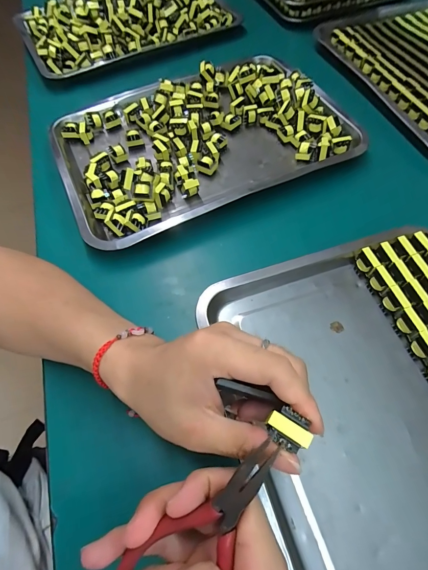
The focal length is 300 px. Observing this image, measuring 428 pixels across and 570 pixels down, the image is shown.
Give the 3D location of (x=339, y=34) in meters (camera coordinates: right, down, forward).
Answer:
(0.211, -0.421, 0.525)

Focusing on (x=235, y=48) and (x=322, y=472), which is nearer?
(x=322, y=472)

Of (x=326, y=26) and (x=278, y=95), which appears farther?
(x=326, y=26)

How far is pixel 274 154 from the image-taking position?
0.43m

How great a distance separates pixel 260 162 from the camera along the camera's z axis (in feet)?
1.39

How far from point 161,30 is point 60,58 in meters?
0.19

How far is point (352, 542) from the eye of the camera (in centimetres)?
20.9

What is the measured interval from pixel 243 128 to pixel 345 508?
47.3 cm

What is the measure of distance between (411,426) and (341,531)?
0.10 m

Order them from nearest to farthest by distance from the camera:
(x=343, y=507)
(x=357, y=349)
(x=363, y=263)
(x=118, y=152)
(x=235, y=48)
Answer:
(x=343, y=507) → (x=357, y=349) → (x=363, y=263) → (x=118, y=152) → (x=235, y=48)

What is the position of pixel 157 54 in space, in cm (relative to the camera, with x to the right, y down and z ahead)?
(-10.4, -42.4, 58.2)

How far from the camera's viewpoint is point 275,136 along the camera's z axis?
452 millimetres

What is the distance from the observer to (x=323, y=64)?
563 mm

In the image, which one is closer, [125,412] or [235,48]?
[125,412]

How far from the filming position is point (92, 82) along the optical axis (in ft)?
1.81

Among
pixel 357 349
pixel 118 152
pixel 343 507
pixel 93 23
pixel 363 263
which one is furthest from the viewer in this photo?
pixel 93 23

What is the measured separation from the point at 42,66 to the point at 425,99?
2.040 ft

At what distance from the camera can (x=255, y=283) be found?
0.31 metres

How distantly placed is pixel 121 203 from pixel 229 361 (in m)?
0.27

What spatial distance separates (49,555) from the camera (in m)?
0.33

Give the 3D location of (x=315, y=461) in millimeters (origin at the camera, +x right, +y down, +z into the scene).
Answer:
(82, 144, 237)

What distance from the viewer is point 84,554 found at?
0.16m

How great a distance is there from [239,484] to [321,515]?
116mm
